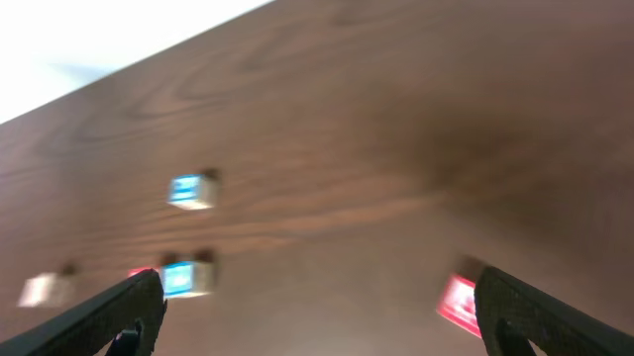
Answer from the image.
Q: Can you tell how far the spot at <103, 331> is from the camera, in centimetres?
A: ~7.1 centimetres
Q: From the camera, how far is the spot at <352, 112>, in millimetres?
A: ~341 millimetres
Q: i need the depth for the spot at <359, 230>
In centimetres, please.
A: ~29.3 centimetres
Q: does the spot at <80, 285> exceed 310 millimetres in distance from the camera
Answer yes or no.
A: Yes
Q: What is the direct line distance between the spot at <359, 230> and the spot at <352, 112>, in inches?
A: ~5.0 inches
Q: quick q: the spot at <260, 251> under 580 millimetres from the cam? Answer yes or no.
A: Yes
